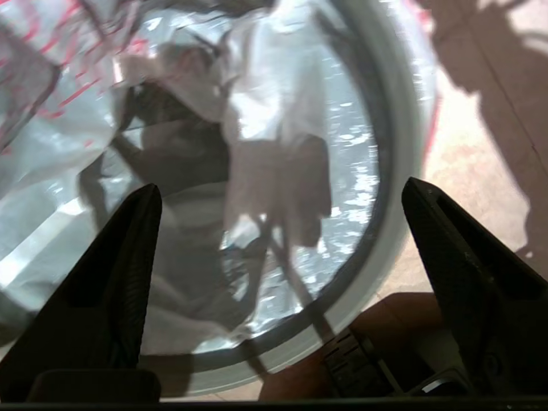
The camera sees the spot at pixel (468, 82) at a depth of 50.0 centimetres.
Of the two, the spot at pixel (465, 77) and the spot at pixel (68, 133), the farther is the spot at pixel (465, 77).
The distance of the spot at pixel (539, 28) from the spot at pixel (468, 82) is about 10.7 centimetres.
